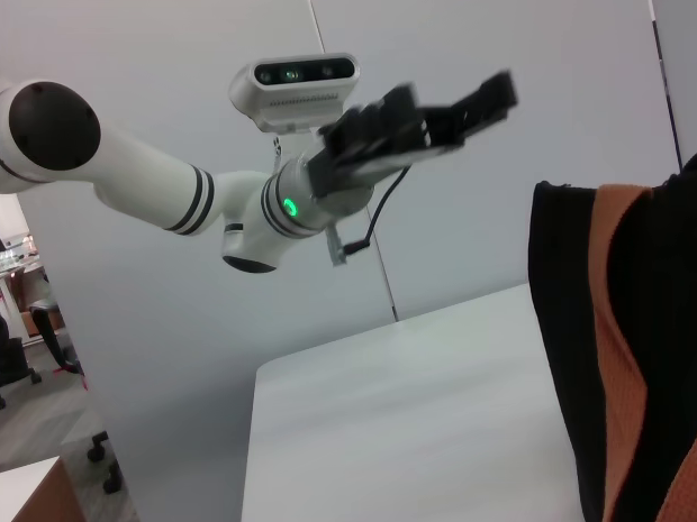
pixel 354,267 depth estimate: 88.8 cm
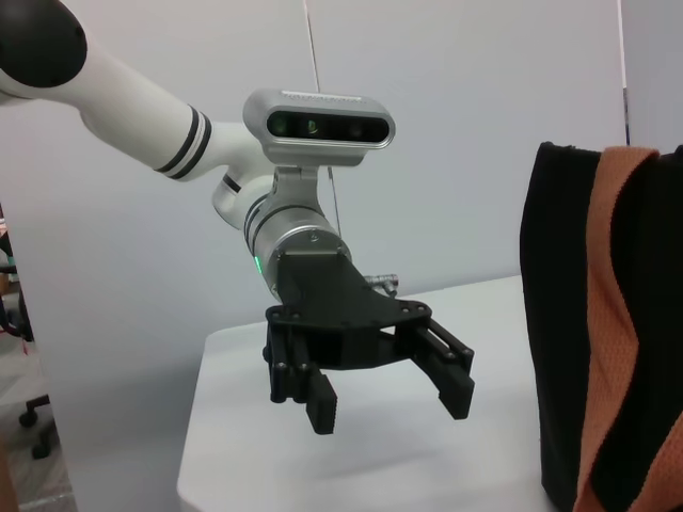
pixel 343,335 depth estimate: 35.3 cm
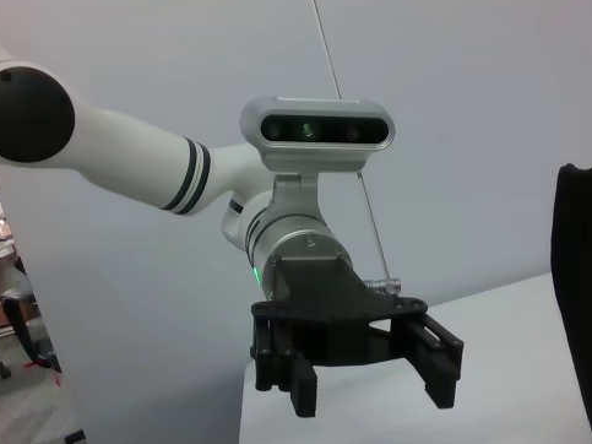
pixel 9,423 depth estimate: 297.8 cm
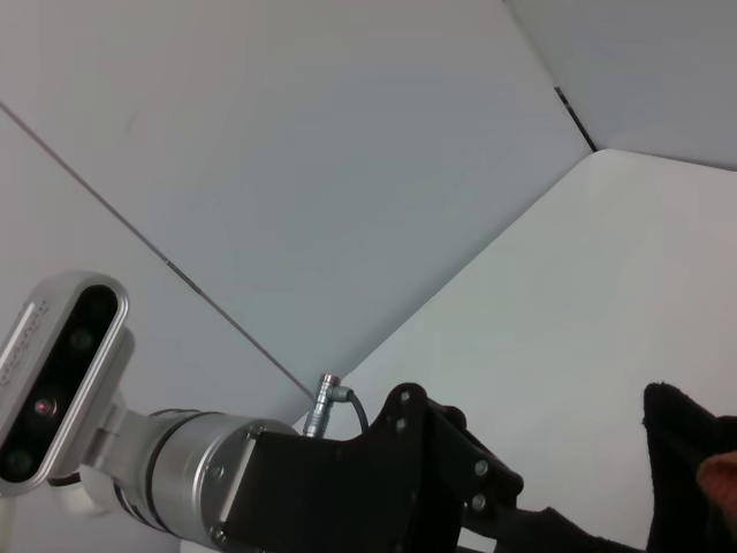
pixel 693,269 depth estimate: 53.5 cm
